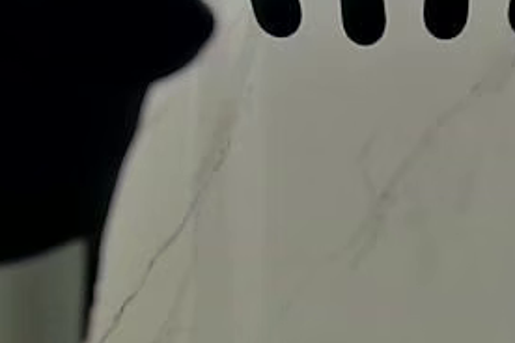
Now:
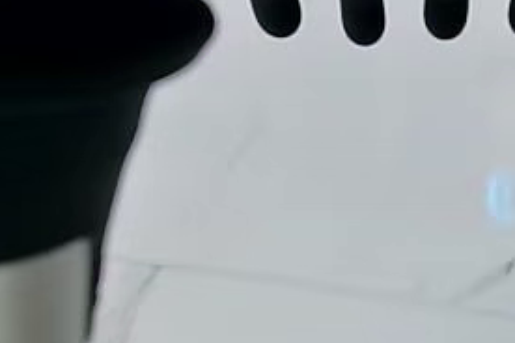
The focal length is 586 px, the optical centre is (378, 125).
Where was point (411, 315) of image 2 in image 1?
out of view
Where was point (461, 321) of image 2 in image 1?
out of view
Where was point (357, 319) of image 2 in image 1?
out of view
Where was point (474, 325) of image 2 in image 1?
out of view
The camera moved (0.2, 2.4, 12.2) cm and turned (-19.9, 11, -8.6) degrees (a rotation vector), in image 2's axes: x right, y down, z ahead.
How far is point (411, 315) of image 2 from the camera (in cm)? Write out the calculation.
Same point in image 1: out of view, so can't triangulate
Depth by eye ≈ 49.5 cm
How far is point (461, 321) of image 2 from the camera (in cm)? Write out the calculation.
Same point in image 1: out of view, so can't triangulate
Depth by eye ≈ 48.3 cm
